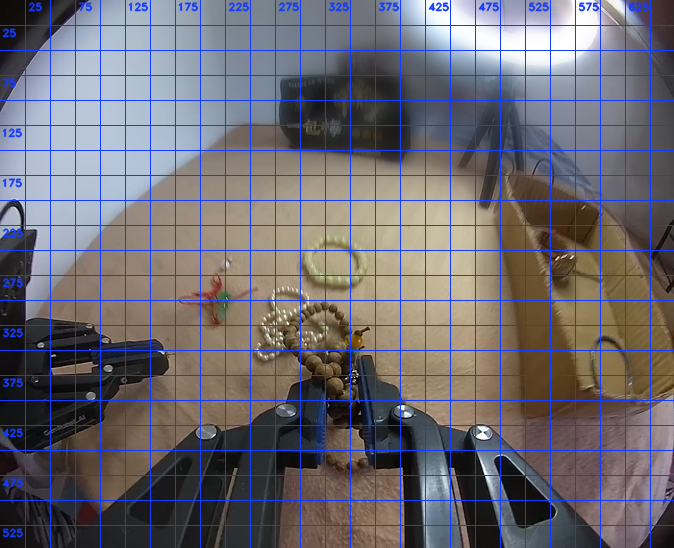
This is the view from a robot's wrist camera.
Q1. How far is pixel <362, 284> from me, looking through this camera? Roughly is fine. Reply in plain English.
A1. I'd estimate 21cm.

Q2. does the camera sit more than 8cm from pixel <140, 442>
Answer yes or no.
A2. Yes.

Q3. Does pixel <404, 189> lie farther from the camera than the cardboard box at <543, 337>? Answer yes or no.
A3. Yes.

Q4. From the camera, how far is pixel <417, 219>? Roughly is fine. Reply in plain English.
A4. 27cm or so.

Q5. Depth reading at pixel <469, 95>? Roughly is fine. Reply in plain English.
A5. Somewhere near 71cm.

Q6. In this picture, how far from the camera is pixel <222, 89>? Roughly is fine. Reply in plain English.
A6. About 45cm from the camera.

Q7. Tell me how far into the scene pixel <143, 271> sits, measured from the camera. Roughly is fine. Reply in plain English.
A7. Pixel <143, 271> sits about 25cm away.

